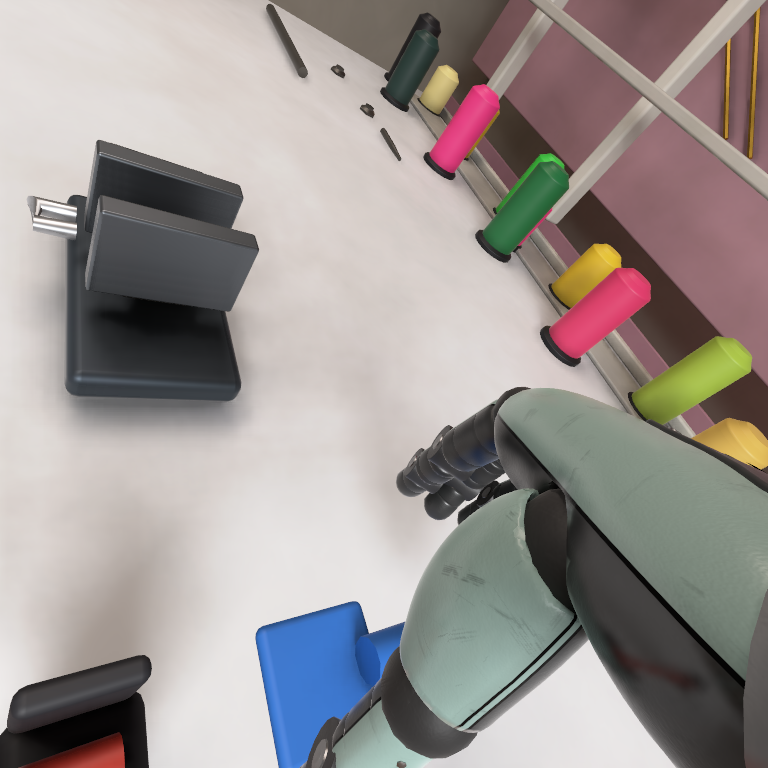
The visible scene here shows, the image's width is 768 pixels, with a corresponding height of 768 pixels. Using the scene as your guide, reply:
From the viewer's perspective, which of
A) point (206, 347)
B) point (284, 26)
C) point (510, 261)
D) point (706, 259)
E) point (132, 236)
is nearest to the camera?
point (132, 236)

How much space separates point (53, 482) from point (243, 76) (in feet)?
3.21

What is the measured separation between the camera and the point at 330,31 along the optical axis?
293.4 cm

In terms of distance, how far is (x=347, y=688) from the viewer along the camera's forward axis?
0.21 metres

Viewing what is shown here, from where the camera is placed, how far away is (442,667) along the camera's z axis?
0.09 m

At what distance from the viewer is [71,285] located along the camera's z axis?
0.41 meters

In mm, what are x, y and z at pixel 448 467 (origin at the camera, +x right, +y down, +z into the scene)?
(24, 31, 176)

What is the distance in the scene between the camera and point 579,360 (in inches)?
39.85

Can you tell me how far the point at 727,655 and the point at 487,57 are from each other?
9.912 feet

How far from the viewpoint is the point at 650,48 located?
181.2cm

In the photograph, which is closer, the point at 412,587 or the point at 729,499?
the point at 729,499

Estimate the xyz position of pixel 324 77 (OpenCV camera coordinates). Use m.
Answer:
(-0.165, -0.848, 1.302)

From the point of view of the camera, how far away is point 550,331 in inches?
39.53

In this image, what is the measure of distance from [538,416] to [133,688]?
0.712ft

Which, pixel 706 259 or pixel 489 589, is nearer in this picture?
pixel 489 589

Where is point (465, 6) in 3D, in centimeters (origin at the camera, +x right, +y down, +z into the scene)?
(53.2, -246.6, 307.4)

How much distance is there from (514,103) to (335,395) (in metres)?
2.34

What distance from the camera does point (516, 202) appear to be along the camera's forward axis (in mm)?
1086

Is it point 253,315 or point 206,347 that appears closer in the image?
point 206,347

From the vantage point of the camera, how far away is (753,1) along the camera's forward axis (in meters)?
1.24

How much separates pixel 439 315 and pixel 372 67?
1325mm

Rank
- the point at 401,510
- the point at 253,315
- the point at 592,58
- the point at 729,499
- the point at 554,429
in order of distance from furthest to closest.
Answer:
1. the point at 592,58
2. the point at 253,315
3. the point at 401,510
4. the point at 554,429
5. the point at 729,499
